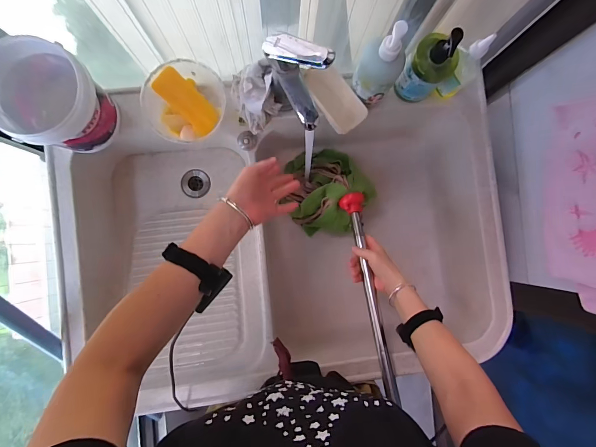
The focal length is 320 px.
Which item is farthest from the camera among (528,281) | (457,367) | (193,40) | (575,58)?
(193,40)

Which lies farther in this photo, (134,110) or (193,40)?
(193,40)

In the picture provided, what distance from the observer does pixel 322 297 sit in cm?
81.9

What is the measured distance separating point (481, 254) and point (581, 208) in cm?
18.4

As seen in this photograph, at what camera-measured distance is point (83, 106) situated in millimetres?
497

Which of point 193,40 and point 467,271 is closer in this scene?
point 467,271

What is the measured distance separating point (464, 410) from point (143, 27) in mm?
928

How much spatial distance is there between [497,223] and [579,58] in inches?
11.77

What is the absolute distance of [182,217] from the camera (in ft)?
2.429

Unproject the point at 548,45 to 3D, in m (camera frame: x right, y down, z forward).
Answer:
(0.449, -0.318, 0.565)

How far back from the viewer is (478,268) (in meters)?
0.656

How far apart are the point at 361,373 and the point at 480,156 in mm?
496

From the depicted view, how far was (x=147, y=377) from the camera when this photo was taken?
58.1 cm

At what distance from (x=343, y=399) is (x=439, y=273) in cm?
57.6

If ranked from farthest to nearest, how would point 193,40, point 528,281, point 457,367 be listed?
point 193,40 > point 528,281 > point 457,367

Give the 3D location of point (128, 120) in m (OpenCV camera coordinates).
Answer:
(-0.318, -0.194, 0.623)

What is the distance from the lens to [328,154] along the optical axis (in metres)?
0.800

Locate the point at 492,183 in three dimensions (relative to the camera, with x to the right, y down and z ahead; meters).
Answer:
(0.392, -0.080, 0.636)

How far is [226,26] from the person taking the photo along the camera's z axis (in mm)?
764

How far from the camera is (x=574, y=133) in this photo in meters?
0.502

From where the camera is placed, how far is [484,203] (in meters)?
0.635

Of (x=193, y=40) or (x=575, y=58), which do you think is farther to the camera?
(x=193, y=40)

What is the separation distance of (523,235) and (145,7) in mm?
932
